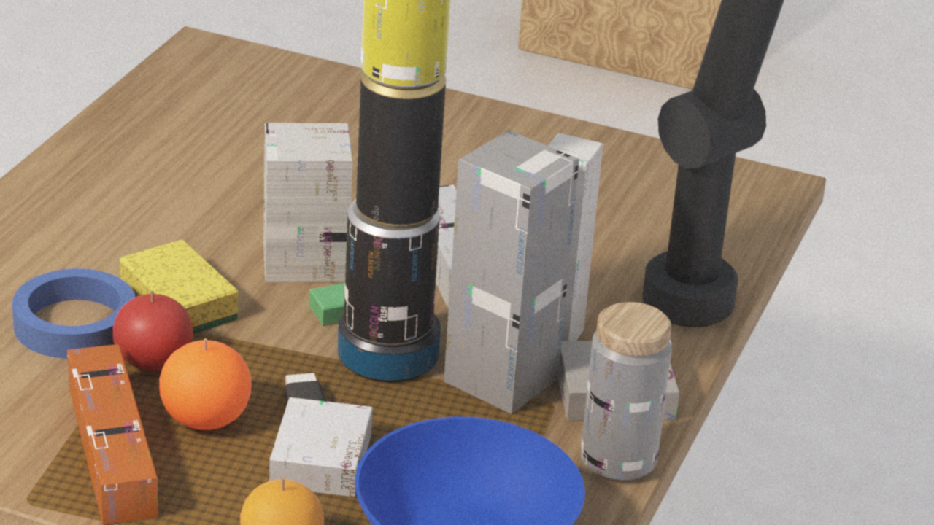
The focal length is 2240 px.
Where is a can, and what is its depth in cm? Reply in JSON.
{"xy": [390, 279], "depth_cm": 178.6}
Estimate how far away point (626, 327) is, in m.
1.69
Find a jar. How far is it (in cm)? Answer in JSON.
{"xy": [626, 391], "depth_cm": 169.5}
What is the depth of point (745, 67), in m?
1.81
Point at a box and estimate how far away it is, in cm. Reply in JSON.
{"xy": [306, 201], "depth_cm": 192.0}
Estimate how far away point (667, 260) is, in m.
1.94
